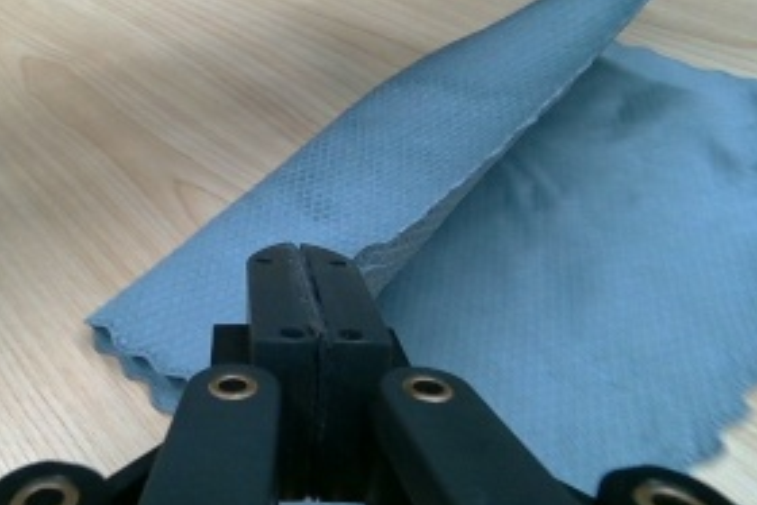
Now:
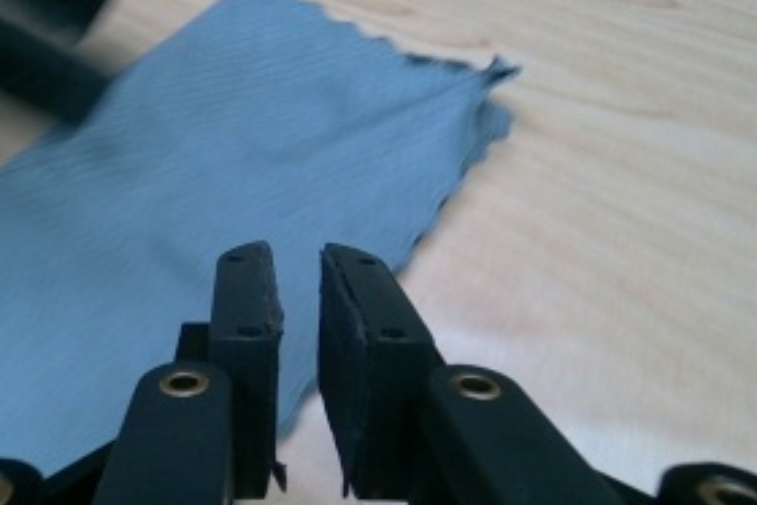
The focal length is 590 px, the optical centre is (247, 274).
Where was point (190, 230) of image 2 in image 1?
[592, 205]
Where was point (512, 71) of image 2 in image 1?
out of view
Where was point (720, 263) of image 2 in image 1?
out of view
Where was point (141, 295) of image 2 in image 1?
[565, 251]
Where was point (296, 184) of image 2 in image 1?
[684, 177]
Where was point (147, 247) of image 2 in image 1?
[555, 214]
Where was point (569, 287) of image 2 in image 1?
out of view
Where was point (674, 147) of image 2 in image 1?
out of view
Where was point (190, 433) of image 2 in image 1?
on the gripper
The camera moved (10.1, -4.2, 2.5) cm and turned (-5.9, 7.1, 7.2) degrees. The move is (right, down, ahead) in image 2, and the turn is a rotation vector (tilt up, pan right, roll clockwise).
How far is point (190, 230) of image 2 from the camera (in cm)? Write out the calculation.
Match in image 1: (592, 205)
Lens distortion: small
Corrected for the turn = (592, 205) rotated by (5.9, -7.1, -7.2) degrees = (492, 112)
Disparity in x = 492 - 190 = 302 px
Pixels from centre = 492 - 247 = 245 px
Depth = (focal length * move right - pixels from centre * move ahead) / disparity = (590 * 10.1 - 245 * 2.5) / 302 = (5959 - 612.5) / 302 = 5346.5 / 302 = 17.7 cm
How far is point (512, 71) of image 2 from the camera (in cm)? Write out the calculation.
Match in image 1: out of view, so can't triangulate
Depth by eye ~ 20.6 cm
